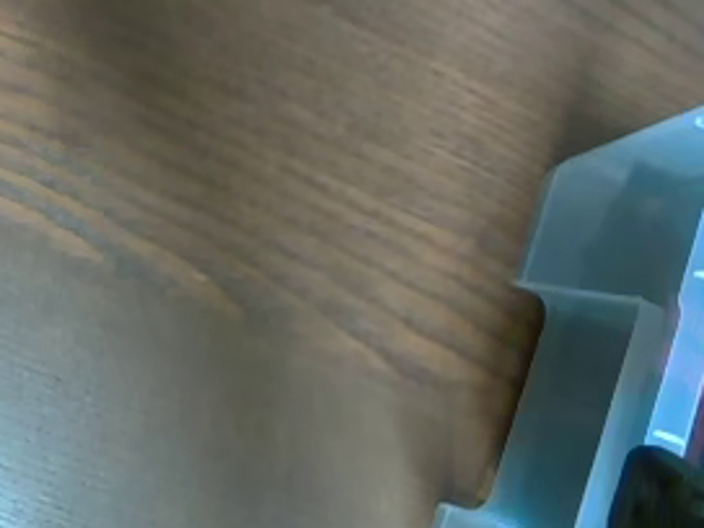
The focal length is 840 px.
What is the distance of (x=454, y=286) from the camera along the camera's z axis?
40.1 centimetres

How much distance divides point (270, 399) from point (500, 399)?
0.358ft

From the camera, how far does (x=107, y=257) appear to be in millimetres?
343

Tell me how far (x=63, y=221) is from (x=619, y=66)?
0.279 metres

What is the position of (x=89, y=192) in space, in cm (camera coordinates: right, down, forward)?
(-11.0, -3.0, 34.0)

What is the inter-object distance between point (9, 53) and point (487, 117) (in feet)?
0.724

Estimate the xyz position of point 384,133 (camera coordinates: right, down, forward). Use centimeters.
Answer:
(1.4, -6.0, 39.0)

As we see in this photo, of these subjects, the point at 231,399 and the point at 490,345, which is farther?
the point at 490,345

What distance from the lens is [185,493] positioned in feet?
1.164

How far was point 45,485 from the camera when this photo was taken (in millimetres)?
333

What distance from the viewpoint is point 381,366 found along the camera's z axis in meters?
0.388

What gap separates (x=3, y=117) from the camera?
1.072 ft

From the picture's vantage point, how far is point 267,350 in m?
0.368

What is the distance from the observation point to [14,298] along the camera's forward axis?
0.328m

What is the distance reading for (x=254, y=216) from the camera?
0.367m

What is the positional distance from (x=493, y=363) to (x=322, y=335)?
8.3 cm

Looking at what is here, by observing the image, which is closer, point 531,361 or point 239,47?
point 239,47

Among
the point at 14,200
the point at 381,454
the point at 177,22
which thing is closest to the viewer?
the point at 14,200

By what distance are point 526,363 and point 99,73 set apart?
0.769 ft

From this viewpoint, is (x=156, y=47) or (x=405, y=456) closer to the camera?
(x=156, y=47)

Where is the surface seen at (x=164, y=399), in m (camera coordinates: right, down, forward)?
(-0.079, 0.057, 0.352)

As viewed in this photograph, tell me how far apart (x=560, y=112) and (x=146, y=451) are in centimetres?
25.0

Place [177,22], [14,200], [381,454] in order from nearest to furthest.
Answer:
[14,200] < [177,22] < [381,454]
